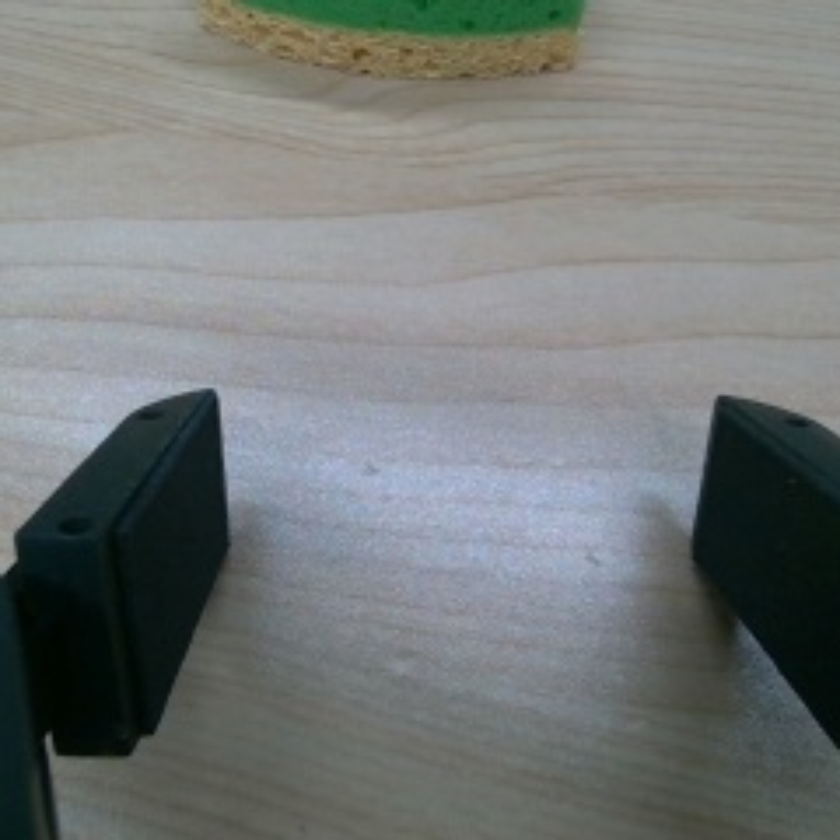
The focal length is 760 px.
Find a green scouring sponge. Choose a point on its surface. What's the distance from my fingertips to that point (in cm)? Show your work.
Where the fingertips would meet: pixel (461, 464), depth ≈ 11.2 cm
Green scouring sponge: pixel (411, 40), depth ≈ 14.6 cm
Forward = object depth - fingertip depth = 14.6 - 11.2 = 3.4 cm
Right of the fingertips ≈ -0.7 cm
Down from the fingertips ≈ -7.9 cm
Distance = sqrt(forward^2 + right^2 + down^2) = sqrt(3.4^2 + (-0.7)^2 + (-7.9)^2) = 8.6 cm
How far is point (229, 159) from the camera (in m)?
0.140
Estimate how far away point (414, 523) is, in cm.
10.8
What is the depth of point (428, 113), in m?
0.147
